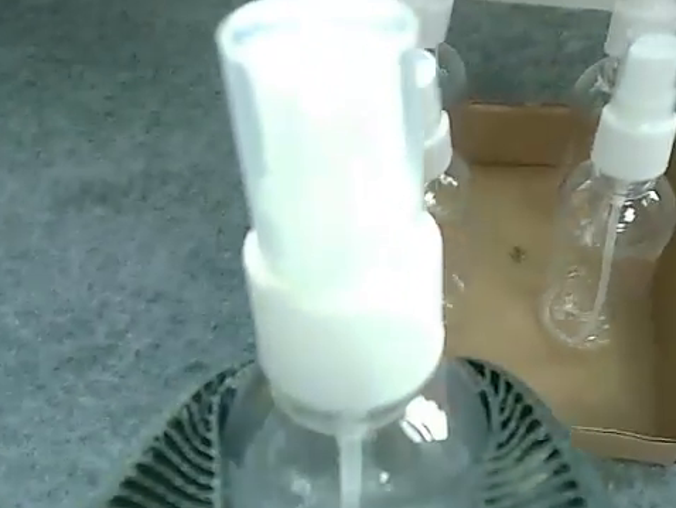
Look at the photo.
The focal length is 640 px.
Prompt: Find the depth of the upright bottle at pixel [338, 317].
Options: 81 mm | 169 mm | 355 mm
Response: 81 mm

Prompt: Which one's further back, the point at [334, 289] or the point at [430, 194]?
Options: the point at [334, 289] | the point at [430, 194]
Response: the point at [430, 194]

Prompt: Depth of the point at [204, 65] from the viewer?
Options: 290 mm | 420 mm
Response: 420 mm

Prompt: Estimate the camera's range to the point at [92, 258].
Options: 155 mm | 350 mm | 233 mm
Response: 350 mm

